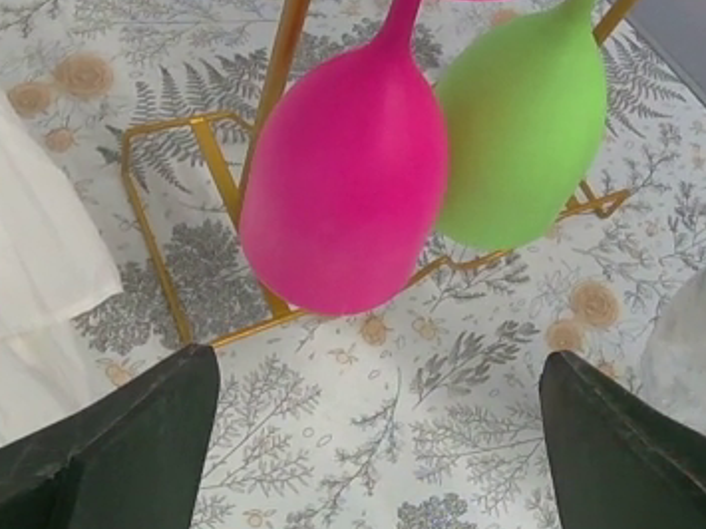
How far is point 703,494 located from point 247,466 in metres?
0.417

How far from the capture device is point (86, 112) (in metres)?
0.552

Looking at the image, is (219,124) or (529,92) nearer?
(529,92)

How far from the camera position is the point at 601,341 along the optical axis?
56.4 cm

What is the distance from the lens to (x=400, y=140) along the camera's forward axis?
0.274 m

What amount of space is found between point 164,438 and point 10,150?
1.369 ft

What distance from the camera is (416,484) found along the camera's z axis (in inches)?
19.20

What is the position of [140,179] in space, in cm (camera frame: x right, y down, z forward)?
(-14.6, -5.8, 53.9)

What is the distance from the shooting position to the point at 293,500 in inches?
18.40

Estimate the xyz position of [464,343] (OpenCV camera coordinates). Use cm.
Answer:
(7.8, 5.5, 53.9)

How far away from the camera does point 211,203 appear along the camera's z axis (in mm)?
543

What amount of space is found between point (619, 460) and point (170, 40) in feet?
1.842

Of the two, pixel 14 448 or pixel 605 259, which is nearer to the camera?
pixel 14 448

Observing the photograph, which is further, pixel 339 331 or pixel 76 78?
pixel 76 78

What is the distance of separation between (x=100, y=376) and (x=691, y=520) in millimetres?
443

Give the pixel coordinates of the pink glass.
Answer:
(345, 177)

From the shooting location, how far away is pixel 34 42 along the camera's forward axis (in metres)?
0.568

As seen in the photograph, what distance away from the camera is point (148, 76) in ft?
1.893
